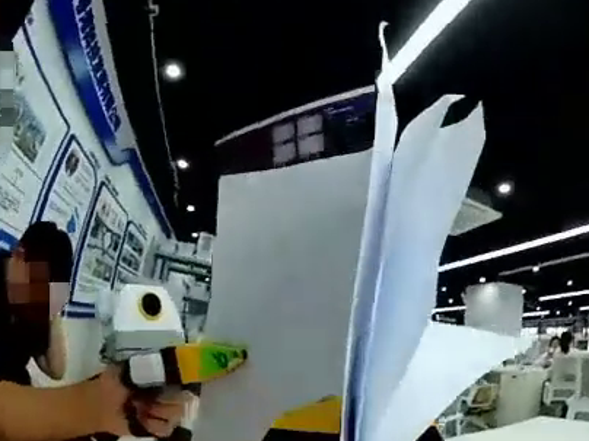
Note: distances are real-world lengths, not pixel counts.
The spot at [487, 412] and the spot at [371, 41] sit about 398cm from each other.
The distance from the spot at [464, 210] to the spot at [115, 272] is 399cm.
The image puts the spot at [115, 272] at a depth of 308cm.
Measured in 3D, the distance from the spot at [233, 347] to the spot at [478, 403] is 344cm.
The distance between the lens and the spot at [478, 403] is 236cm.
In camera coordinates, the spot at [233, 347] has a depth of 19cm.
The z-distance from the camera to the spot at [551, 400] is 195cm.
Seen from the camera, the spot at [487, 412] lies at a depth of 249cm.
